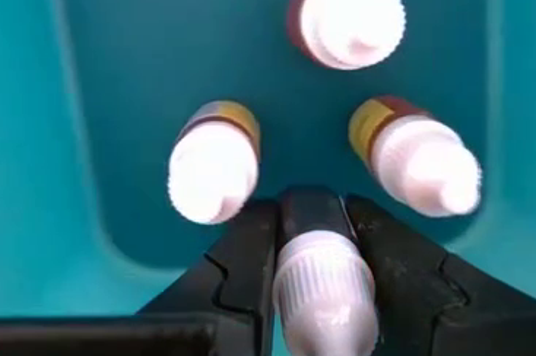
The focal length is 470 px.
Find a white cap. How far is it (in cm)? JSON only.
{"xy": [323, 282], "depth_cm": 7.3}
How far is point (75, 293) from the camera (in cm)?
11.6
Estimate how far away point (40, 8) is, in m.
0.107
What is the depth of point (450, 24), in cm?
12.0
